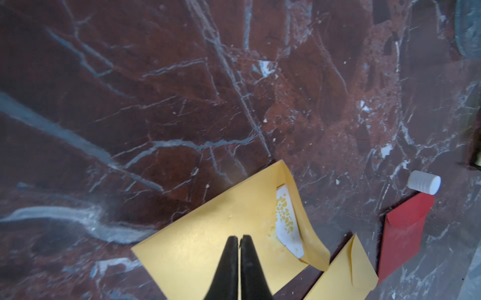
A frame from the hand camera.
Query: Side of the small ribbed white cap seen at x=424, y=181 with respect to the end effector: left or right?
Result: right
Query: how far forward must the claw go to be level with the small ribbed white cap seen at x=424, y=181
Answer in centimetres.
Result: 10.6 cm ahead.
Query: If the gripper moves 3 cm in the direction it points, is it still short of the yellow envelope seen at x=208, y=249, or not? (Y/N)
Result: N
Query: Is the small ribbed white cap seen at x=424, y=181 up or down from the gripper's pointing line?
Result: You'd move down.
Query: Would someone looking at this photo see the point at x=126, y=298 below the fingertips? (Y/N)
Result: Y.
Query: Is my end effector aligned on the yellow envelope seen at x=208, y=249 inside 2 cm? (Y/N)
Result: N
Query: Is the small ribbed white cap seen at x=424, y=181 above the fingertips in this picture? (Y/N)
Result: Y.
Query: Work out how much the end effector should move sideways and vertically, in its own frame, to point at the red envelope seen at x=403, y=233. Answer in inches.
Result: Move the gripper 8.9 in to the right and 4.5 in down.
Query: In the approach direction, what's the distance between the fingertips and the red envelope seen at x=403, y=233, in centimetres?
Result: Something like 9.5 cm.
